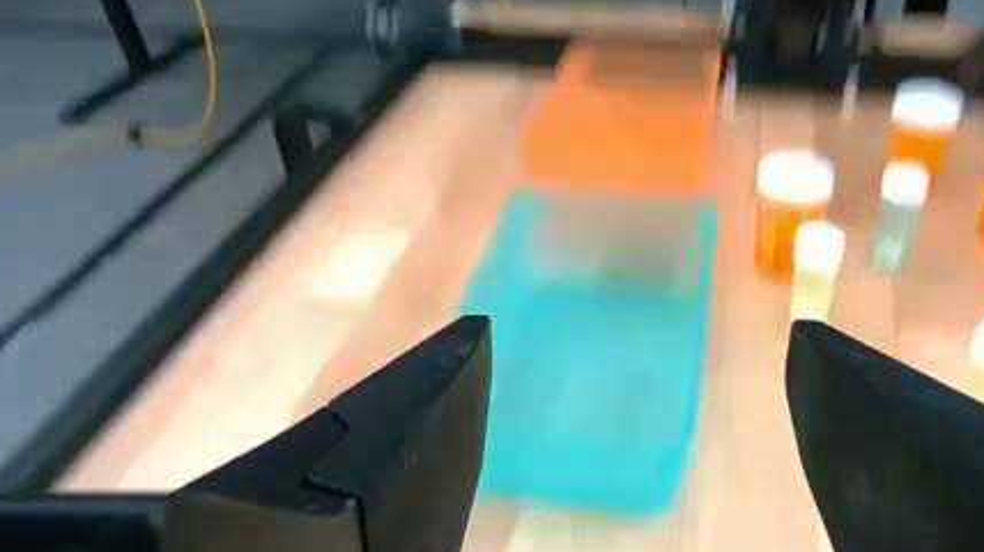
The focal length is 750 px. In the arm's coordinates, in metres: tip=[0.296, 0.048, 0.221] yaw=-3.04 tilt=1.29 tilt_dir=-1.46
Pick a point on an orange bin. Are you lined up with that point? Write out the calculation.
Orange bin: at (619, 132)
Going straight down, the gripper lands: below the picture
Gap right in the picture ≈ 0.012 m
Gap up in the picture ≈ 0.399 m
Picture right, in the arm's axes = (cos(yaw), sin(yaw)) = (cos(-3.04), sin(-3.04)) = (-0.995, -0.101)
Picture up, in the arm's axes = (-sin(yaw), cos(yaw)) = (0.101, -0.995)
Move = gap right × picture right + gap up × picture up = 0.012 × (-0.995, -0.101) + 0.399 × (0.101, -0.995) = (0.028, -0.398) m
New position = tip + move = (0.296, 0.048) + (0.028, -0.398) = (0.324, -0.350) m
Distance to move = √(0.028² + (-0.398)²) = 0.399 m
Lined up (within 0.02 m)? 0.399 ≥ 0.02, so no
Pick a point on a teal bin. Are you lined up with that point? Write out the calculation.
Teal bin: at (594, 281)
Going straight down, the gripper lands: below the picture
Gap right in the picture ≈ -0.009 m
Gap up in the picture ≈ 0.302 m
Picture right, in the arm's axes = (cos(yaw), sin(yaw)) = (cos(-3.04), sin(-3.04)) = (-0.995, -0.101)
Picture up, in the arm's axes = (-sin(yaw), cos(yaw)) = (0.101, -0.995)
Move = gap right × picture right + gap up × picture up = -0.009 × (-0.995, -0.101) + 0.302 × (0.101, -0.995) = (0.039, -0.300) m
New position = tip + move = (0.296, 0.048) + (0.039, -0.300) = (0.335, -0.252) m
Distance to move = √(0.039² + (-0.300)²) = 0.303 m
Lined up (within 0.02 m)? 0.303 ≥ 0.02, so no
